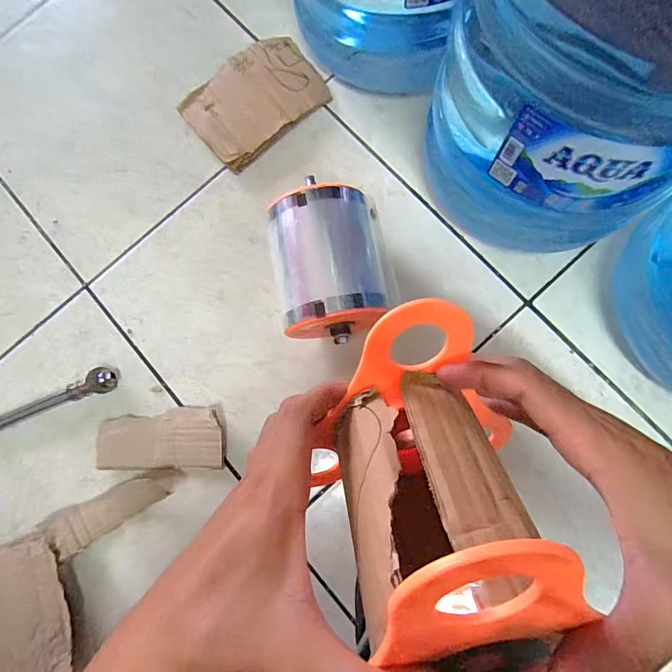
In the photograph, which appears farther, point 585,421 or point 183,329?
point 183,329

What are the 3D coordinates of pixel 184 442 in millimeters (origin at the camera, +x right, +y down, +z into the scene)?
(-184, 129, 493)

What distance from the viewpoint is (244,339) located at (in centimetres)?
51.8

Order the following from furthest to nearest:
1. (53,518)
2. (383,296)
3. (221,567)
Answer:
(53,518) → (383,296) → (221,567)

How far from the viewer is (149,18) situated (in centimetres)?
62.6

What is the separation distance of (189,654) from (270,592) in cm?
3.6

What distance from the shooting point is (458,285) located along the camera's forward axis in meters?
0.52

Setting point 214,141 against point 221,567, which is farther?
point 214,141

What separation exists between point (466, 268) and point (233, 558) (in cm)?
44.1

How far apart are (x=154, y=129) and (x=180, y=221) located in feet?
0.46

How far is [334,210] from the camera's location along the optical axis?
0.44 meters

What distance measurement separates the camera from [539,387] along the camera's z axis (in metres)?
0.19

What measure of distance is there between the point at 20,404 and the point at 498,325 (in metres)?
0.61

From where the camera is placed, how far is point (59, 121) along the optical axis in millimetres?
576

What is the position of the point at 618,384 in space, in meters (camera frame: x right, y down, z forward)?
(0.339, 0.058, 0.490)

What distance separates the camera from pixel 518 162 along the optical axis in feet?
1.14

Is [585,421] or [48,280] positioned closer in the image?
[585,421]

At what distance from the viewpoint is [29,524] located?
0.51 metres

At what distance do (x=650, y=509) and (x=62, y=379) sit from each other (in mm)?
589

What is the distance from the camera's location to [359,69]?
1.794 ft

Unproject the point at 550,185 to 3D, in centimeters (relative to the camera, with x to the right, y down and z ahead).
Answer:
(18.7, -13.1, 35.4)

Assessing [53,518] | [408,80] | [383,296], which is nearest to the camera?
[383,296]

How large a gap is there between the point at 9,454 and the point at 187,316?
0.920 feet
